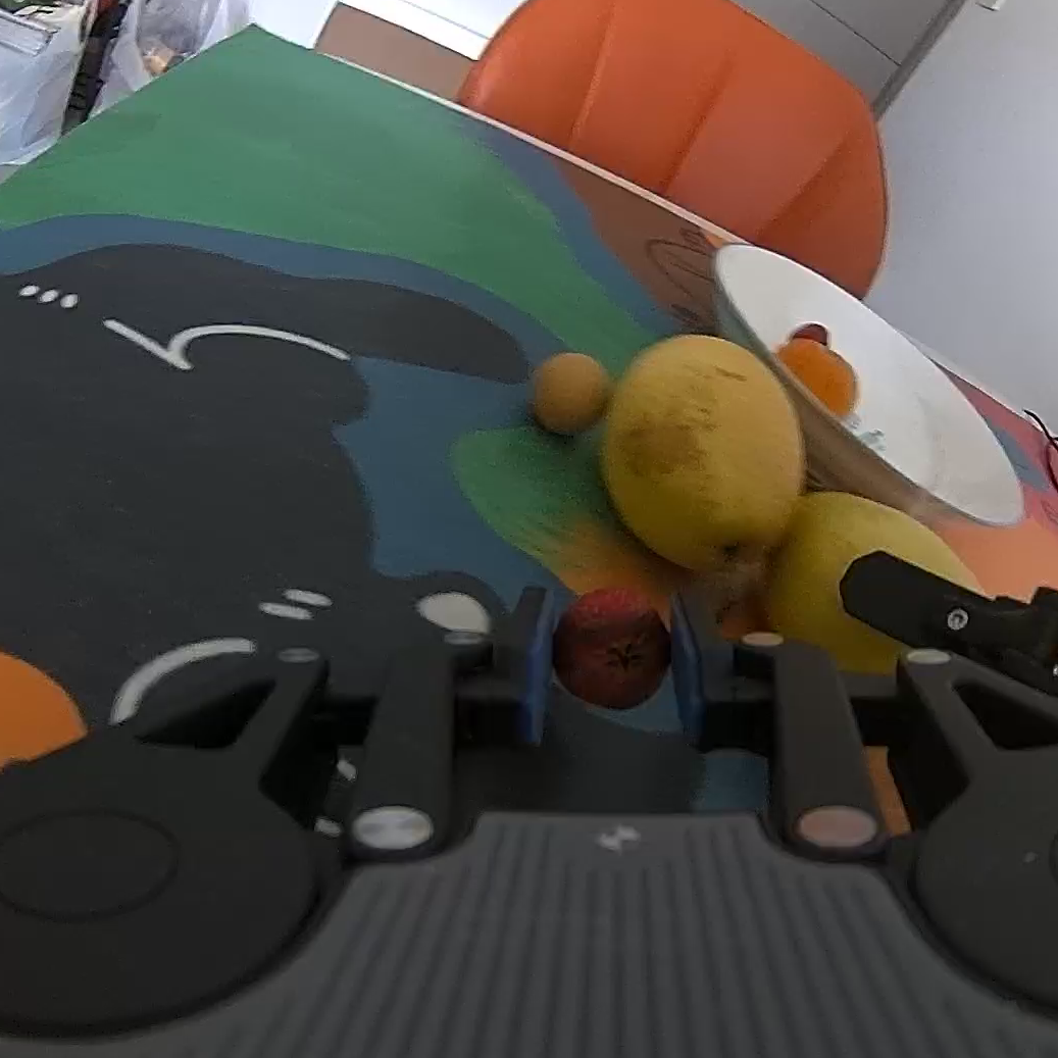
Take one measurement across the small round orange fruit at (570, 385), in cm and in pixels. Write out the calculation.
Real span: about 2.7 cm
Opposite edges: (570, 352), (570, 435)
Span in the image = 435 - 352 = 83 px
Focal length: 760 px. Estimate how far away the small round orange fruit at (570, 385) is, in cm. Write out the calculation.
Distance = focal length * real span / span in the image = 760 * 2.7 / 83 = 24.7 cm
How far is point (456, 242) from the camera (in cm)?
31.9
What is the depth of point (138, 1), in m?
1.275
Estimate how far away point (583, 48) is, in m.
0.671
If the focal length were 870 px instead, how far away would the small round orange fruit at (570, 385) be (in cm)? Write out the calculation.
Distance = focal length * real span / span in the image = 870 * 2.7 / 83 = 28.3 cm
